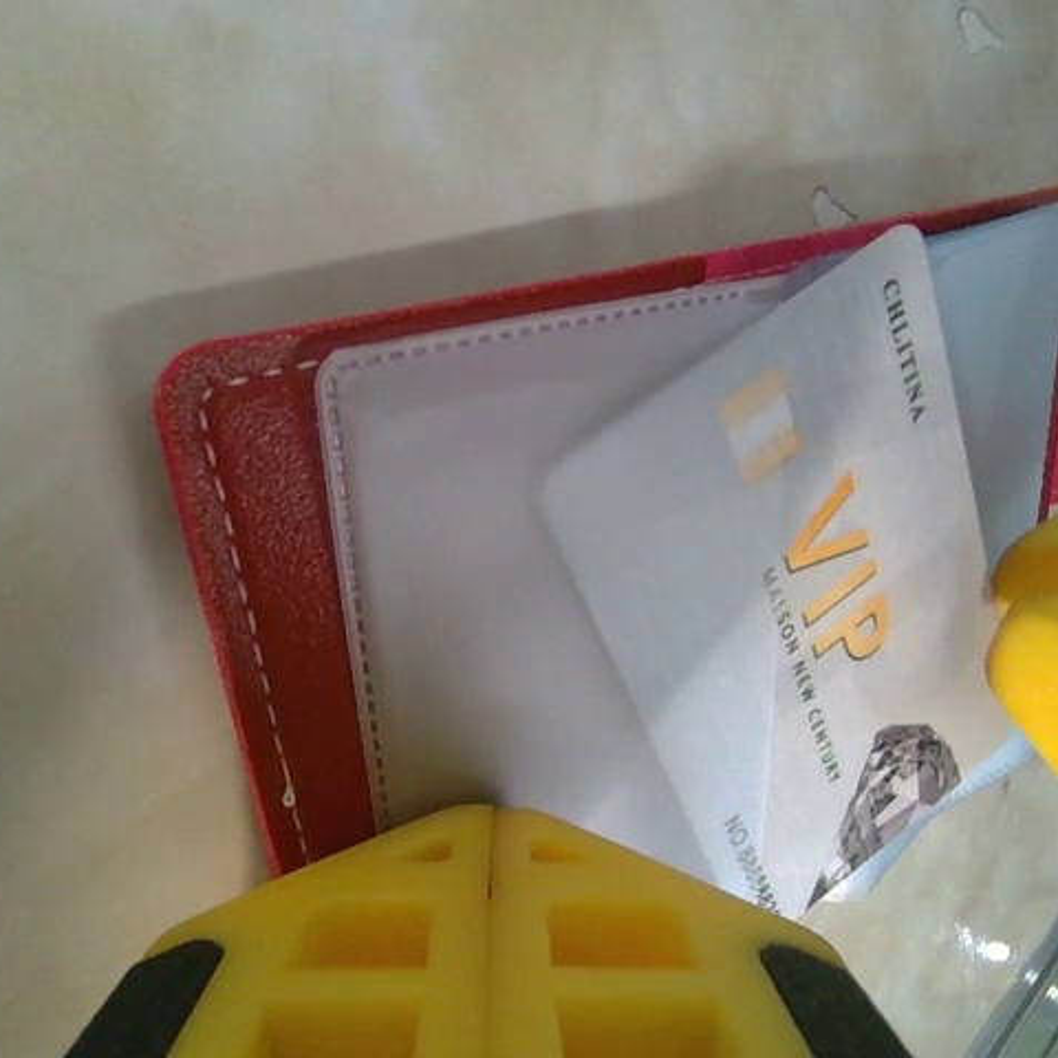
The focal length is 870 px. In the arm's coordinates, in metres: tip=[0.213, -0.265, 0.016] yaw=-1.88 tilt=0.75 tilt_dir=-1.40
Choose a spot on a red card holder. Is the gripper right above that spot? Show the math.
Red card holder: at (239, 419)
Where the gripper would land: (462, 837)
Offset right in the picture: about -0.028 m
Offset up in the picture: about 0.047 m
Picture right, in the arm's axes = (cos(yaw), sin(yaw)) = (cos(-1.88), sin(-1.88)) = (-0.304, -0.953)
Picture up, in the arm's axes = (-sin(yaw), cos(yaw)) = (0.953, -0.304)
Move = offset right * picture right + offset up * picture up = -0.028 * (-0.304, -0.953) + 0.047 * (0.953, -0.304) = (0.053, 0.012) m
Target = tip + move = (0.213, -0.265) + (0.053, 0.012) = (0.266, -0.253) m
Distance to move = sqrt(0.053^2 + 0.012^2) = 0.054 m
Lined up (within 0.02 m)? 0.054 >= 0.02, so no
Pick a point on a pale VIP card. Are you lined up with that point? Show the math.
Pale VIP card: at (768, 530)
Where the gripper would land: (462, 837)
Offset right in the picture: about 0.033 m
Offset up in the picture: about 0.034 m
Picture right, in the arm's axes = (cos(yaw), sin(yaw)) = (cos(-1.88), sin(-1.88)) = (-0.304, -0.953)
Picture up, in the arm's axes = (-sin(yaw), cos(yaw)) = (0.953, -0.304)
Move = offset right * picture right + offset up * picture up = 0.033 * (-0.304, -0.953) + 0.034 * (0.953, -0.304) = (0.022, -0.042) m
Target = tip + move = (0.213, -0.265) + (0.022, -0.042) = (0.235, -0.307) m
Distance to move = sqrt(0.022^2 + (-0.042)^2) = 0.047 m
Lined up (within 0.02 m)? 0.047 >= 0.02, so no
